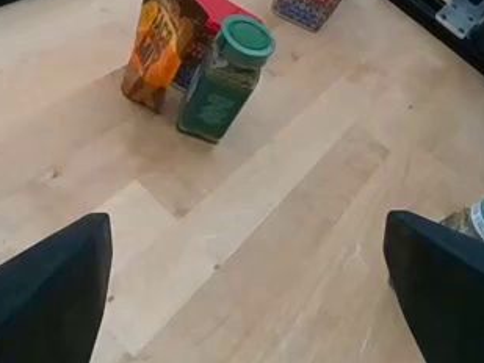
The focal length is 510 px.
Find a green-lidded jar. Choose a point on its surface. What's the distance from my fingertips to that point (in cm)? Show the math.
Where the fingertips would meet: pixel (242, 239), depth ≈ 11.0 cm
Green-lidded jar: pixel (227, 77), depth ≈ 38.7 cm
Ahead = object depth - fingertip depth = 38.7 - 11.0 = 27.7 cm
Right of the fingertips ≈ 1.5 cm
Down from the fingertips ≈ -7.5 cm
Straight-line distance = √(ahead² + right² + down²) = √(27.7² + 1.5² + (-7.5)²) = 28.7 cm
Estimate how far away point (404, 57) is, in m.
0.660
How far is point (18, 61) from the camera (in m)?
0.424
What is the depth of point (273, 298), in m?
0.379
